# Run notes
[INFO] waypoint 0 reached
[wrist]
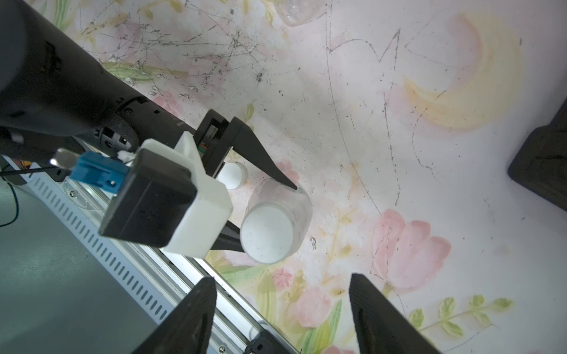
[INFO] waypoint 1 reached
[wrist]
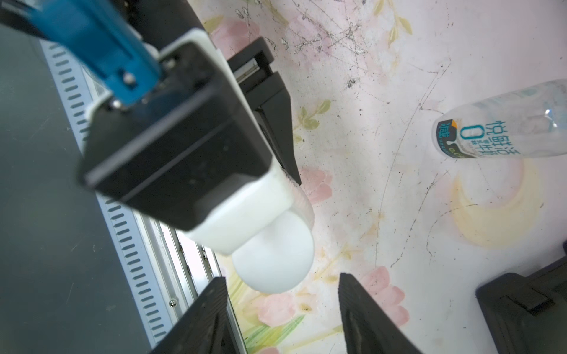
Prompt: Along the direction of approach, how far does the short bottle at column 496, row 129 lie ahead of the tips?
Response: roughly 149 millimetres

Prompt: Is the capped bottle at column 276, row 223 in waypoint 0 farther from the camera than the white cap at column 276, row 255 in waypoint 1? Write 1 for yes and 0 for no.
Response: 1

